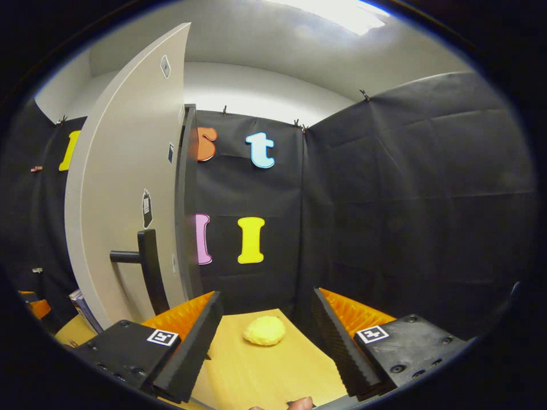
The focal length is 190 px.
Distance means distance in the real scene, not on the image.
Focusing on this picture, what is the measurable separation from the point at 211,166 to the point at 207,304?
99.9 centimetres

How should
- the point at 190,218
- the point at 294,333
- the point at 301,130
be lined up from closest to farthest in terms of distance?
the point at 190,218 → the point at 294,333 → the point at 301,130

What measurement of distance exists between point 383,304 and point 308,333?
82.1 centimetres

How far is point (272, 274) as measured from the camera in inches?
46.51

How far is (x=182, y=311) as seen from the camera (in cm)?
9.2

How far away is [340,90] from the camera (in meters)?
1.547

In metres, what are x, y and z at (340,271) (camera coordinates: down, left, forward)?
(0.417, -0.378, 0.905)

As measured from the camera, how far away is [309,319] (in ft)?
3.549

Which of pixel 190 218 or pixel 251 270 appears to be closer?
pixel 190 218

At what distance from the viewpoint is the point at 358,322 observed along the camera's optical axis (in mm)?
77

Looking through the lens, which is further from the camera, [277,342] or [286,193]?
[286,193]

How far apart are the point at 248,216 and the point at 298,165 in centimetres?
54.9

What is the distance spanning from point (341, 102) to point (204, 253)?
2086 millimetres

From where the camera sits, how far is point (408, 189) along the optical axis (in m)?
0.574

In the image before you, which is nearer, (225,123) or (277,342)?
(277,342)

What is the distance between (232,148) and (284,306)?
1.357 metres

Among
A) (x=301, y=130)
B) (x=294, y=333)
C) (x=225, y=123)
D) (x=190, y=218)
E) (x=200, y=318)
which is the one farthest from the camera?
(x=301, y=130)

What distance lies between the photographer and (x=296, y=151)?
1.280m

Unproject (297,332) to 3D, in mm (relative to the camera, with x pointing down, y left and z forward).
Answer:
(670, -118, 642)

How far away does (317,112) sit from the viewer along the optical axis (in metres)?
1.453

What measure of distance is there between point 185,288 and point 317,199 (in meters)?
0.945

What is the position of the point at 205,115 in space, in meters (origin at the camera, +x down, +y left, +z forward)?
(-0.647, 0.418, 0.962)

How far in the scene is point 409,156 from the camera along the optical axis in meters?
0.552
